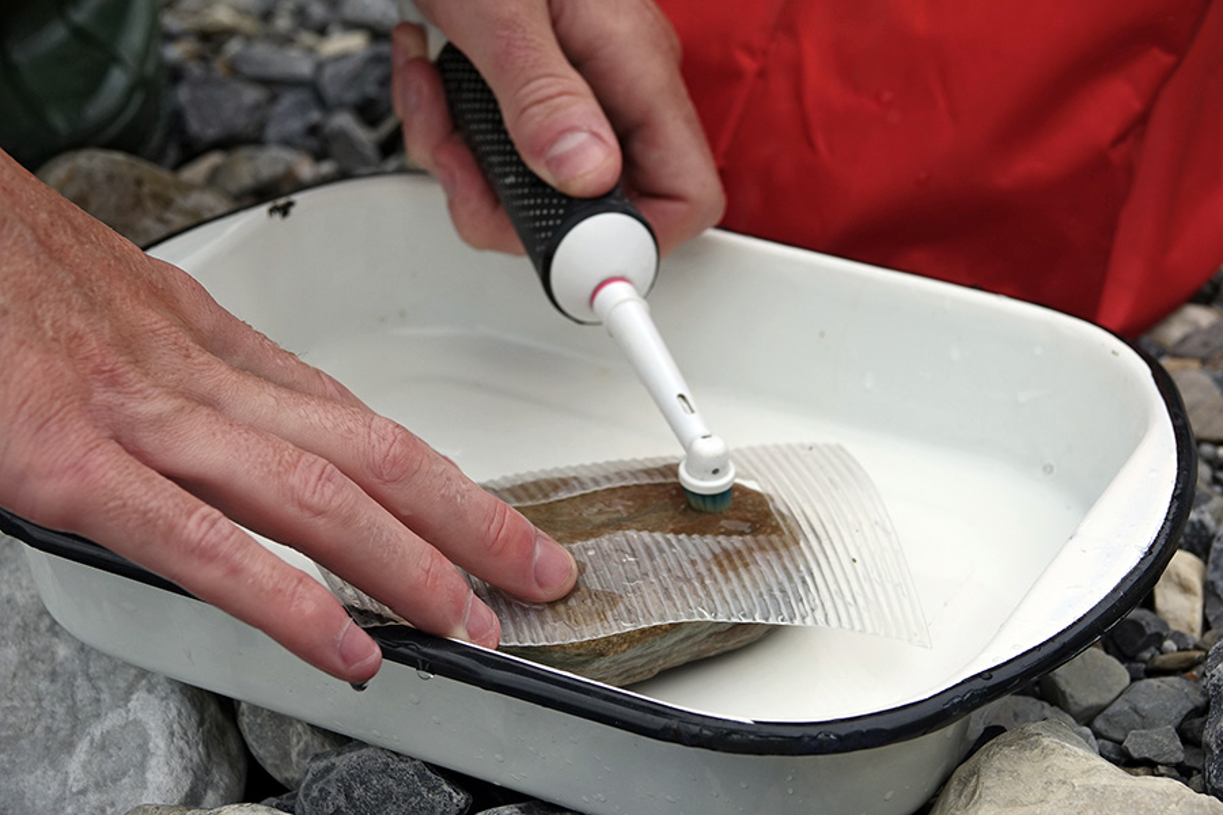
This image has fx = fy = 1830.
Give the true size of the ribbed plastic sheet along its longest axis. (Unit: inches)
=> 6.6 inches.
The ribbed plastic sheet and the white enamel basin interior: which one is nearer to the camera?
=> The nearer one is the ribbed plastic sheet.
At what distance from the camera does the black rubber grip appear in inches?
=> The black rubber grip sits about 23.8 inches away.
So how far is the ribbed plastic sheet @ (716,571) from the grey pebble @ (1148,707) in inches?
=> roughly 5.6 inches
